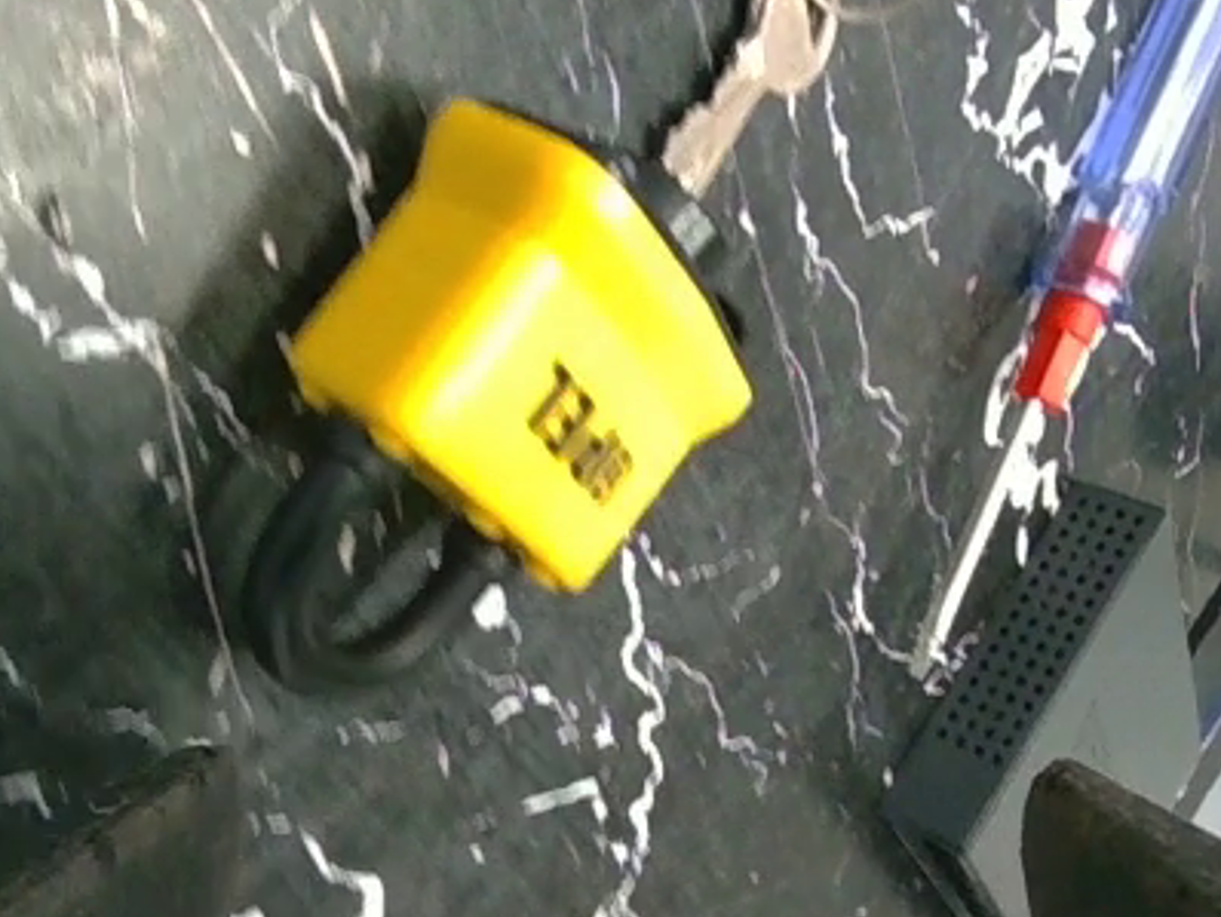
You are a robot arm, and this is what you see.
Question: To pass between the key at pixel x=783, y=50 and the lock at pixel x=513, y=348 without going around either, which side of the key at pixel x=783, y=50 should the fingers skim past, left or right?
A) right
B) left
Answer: B

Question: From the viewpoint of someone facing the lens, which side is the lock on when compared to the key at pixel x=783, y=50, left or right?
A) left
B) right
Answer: B

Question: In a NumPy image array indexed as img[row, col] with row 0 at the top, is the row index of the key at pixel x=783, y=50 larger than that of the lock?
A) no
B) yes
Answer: A

